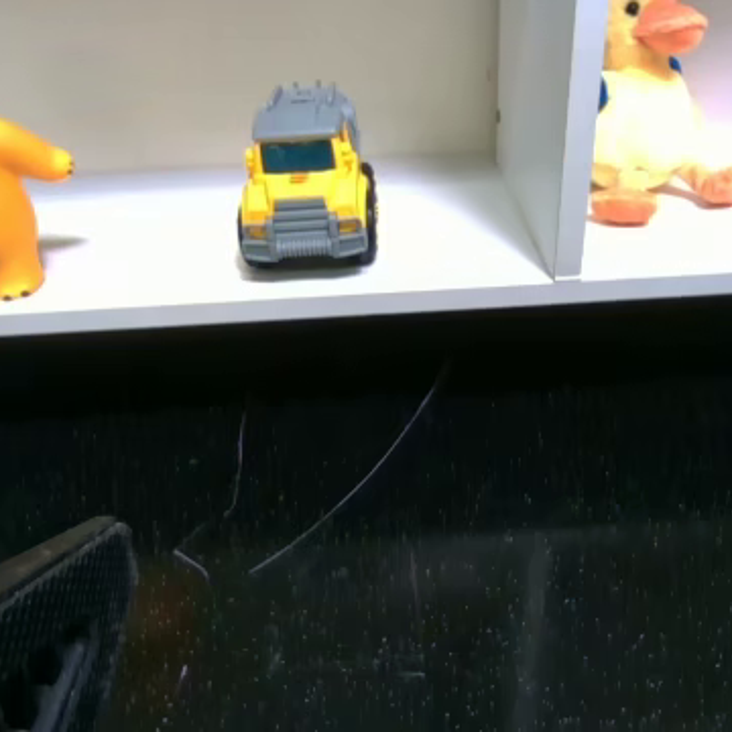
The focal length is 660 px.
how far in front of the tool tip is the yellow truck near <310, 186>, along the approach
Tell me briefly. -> 8.6 inches in the pointing direction.
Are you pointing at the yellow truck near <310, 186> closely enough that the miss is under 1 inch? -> no
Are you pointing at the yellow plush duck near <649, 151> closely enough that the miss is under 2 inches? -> no
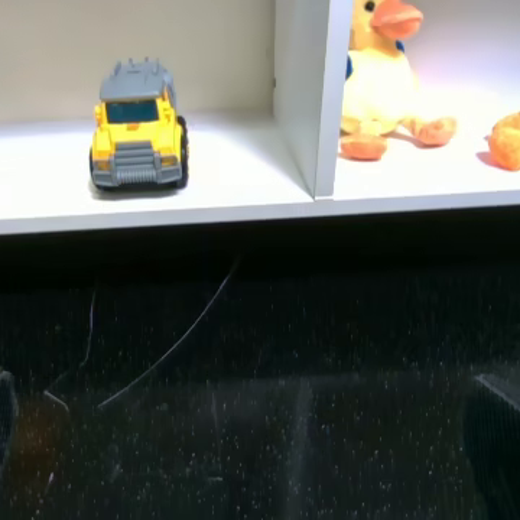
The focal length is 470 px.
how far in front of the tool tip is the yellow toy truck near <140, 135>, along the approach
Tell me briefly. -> 8.5 inches in the pointing direction.
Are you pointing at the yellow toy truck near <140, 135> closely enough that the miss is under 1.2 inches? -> no
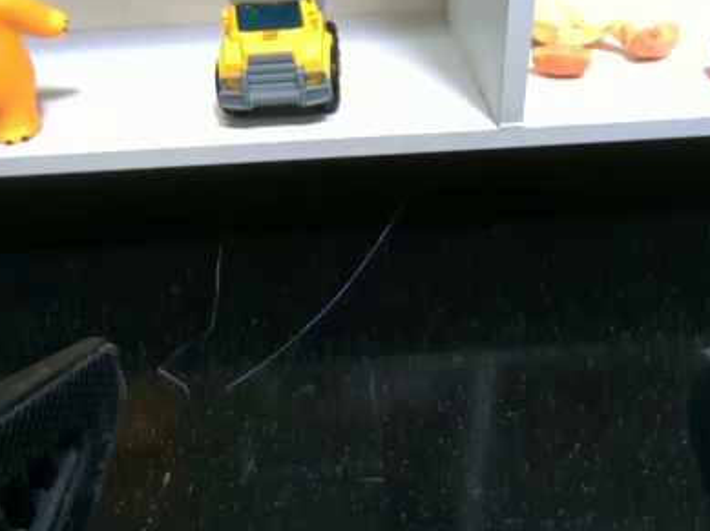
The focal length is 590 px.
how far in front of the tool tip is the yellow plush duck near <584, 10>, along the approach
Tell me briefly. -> 12.3 inches in the pointing direction.
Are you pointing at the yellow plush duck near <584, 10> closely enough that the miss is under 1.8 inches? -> no
